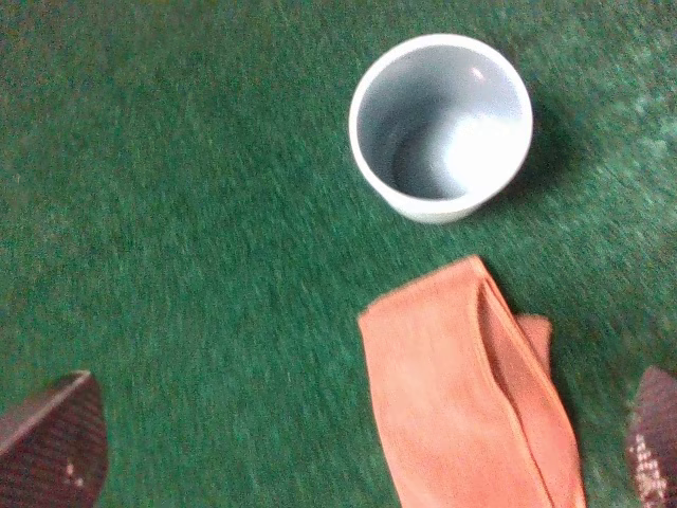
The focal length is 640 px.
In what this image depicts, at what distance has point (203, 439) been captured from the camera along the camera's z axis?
14.88 inches

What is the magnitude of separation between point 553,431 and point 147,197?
26.4 cm

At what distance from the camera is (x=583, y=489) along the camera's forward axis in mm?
74

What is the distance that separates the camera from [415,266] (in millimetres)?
366

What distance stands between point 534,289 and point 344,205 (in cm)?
11.7

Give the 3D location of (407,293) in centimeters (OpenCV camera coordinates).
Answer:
(3.4, 1.9, 34.4)

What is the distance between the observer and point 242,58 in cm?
37.9

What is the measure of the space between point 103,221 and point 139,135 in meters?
0.056

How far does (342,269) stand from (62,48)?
0.217 meters

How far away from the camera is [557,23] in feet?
1.178

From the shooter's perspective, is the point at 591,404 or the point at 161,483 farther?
the point at 161,483

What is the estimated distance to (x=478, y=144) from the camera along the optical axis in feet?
1.179

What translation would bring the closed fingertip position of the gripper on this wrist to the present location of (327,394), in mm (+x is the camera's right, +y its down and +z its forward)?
(-13, 48, 246)

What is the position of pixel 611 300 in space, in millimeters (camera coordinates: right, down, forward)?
(146, 23, 353)

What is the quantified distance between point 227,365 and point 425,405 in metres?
0.287

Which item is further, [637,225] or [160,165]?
[160,165]

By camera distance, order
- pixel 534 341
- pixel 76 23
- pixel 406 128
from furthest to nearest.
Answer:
pixel 76 23, pixel 406 128, pixel 534 341

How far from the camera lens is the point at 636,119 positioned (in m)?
0.353

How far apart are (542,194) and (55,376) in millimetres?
304

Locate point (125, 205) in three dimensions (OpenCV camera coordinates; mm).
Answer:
(-132, -31, 387)

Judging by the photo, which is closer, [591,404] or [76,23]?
[591,404]

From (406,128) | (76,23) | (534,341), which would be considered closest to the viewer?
(534,341)

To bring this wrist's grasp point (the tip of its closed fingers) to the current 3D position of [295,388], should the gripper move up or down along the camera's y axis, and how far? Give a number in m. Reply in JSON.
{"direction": "down", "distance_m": 0.046}

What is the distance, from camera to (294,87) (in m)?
0.376

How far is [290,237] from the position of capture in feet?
1.228

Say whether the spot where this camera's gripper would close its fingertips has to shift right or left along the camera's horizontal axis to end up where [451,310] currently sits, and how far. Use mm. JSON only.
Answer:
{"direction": "right", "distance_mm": 52}

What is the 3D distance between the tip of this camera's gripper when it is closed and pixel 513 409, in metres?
0.231
